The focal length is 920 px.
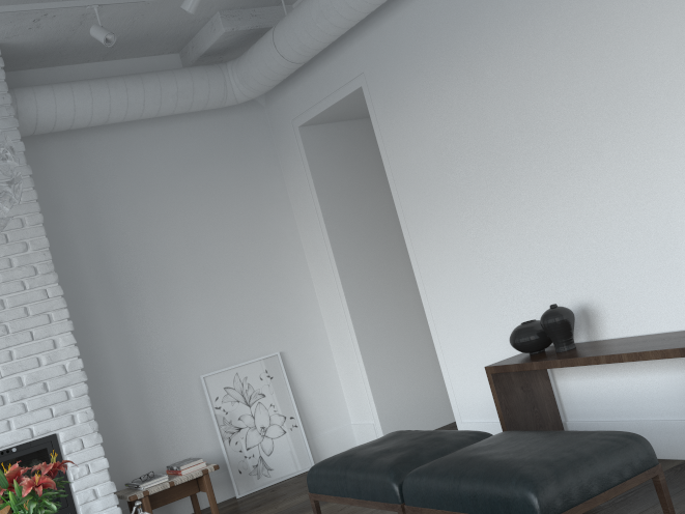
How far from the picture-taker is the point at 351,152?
6.97m

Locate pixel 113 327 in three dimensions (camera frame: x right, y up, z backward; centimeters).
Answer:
(-156, -48, -628)

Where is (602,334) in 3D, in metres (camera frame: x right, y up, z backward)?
(1.31, -0.39, -4.63)

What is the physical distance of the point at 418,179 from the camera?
5.65m

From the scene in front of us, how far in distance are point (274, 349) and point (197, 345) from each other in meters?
0.60

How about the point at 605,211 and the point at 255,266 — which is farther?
the point at 255,266

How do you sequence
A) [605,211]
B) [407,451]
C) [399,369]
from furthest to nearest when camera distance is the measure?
[399,369] → [605,211] → [407,451]

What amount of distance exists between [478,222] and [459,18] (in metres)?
1.14

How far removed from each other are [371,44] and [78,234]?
2.36 meters

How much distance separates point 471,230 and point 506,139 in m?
0.65

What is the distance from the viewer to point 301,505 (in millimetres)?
5648

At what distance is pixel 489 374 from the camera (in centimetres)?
479

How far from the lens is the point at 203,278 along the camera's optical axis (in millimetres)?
6653

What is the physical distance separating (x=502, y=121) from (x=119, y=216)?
2883 millimetres

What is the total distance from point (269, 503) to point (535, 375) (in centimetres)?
206

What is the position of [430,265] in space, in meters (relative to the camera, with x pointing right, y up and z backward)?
(0.55, -0.05, -5.74)

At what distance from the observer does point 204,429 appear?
6473 mm

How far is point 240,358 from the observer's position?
669 cm

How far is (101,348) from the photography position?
622 cm

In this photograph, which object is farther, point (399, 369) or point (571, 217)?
point (399, 369)

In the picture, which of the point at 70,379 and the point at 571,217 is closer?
the point at 571,217

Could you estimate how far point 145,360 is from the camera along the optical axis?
6.35 meters

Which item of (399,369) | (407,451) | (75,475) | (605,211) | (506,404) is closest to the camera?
(407,451)
